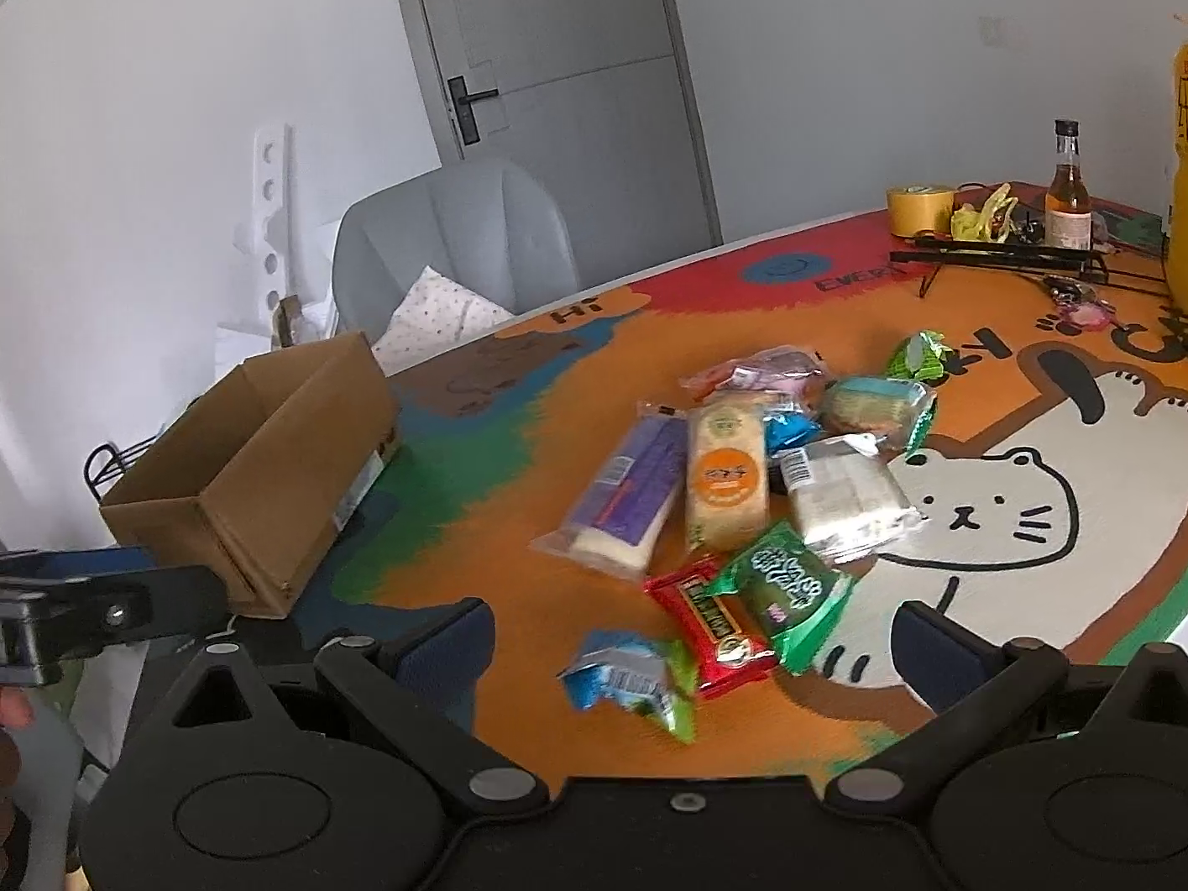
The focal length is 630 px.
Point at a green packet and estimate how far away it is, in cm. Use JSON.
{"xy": [784, 583], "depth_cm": 23.8}
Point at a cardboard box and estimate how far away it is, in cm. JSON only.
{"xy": [257, 477], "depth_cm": 30.2}
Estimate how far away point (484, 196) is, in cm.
110.8
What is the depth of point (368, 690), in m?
0.07
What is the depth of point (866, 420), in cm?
34.4
